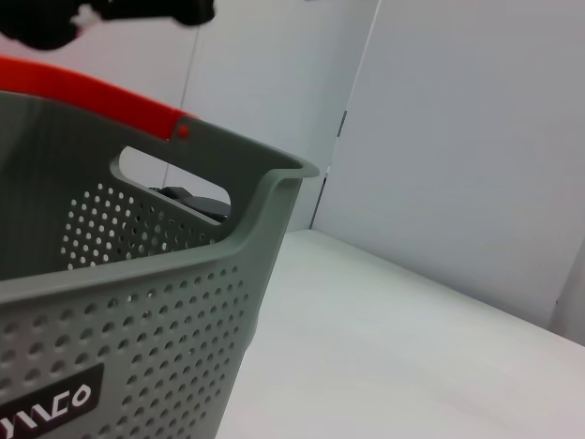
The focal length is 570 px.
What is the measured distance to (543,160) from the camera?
2.718 ft

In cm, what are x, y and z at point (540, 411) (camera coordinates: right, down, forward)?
(23.9, 18.5, 55.6)

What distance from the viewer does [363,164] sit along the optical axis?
931mm

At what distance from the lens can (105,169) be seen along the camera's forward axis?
0.43m

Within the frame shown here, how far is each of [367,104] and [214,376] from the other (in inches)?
26.75

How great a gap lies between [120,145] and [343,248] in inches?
21.51

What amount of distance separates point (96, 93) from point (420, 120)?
0.58 meters

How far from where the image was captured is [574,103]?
0.80 m

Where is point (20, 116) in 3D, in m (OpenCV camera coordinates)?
(-0.197, -0.074, 0.417)

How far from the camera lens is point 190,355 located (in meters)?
0.28

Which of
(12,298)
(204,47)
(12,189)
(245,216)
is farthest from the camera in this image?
(204,47)

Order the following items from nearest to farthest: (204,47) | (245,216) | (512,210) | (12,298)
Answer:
(12,298) → (245,216) → (204,47) → (512,210)

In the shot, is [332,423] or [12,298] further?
[332,423]

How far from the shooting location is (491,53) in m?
0.83

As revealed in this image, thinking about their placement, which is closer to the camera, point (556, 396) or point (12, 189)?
point (12, 189)

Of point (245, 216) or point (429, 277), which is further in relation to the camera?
point (429, 277)

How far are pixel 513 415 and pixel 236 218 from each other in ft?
1.10

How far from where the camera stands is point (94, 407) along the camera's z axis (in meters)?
0.23

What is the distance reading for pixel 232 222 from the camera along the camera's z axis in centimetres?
38.5

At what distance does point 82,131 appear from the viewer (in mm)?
430

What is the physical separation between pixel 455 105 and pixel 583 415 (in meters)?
0.47

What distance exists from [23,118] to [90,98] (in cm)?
4.9

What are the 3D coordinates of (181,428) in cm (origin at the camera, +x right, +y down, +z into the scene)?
(-5.8, 11.0, 30.2)
